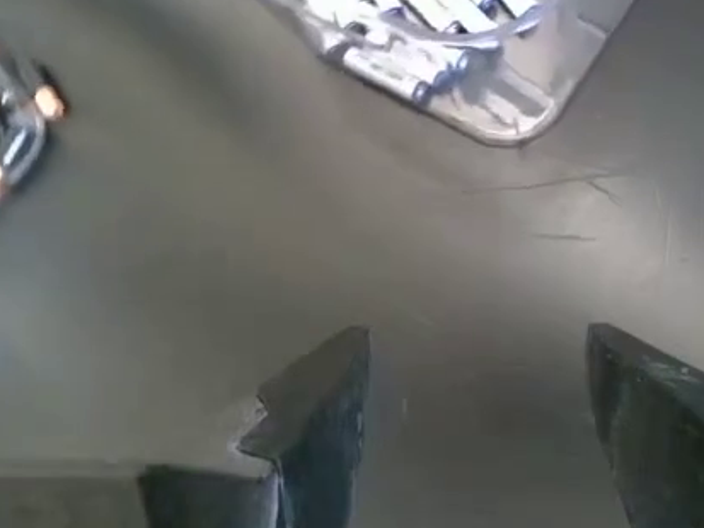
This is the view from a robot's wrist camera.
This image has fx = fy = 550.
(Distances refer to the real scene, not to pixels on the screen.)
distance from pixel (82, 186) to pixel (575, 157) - 11 inches
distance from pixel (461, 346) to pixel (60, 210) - 10 inches
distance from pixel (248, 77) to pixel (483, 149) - 6 inches
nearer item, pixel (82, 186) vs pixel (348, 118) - pixel (348, 118)
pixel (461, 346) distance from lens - 10 inches
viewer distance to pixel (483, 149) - 10 inches
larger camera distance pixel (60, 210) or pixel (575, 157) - pixel (60, 210)
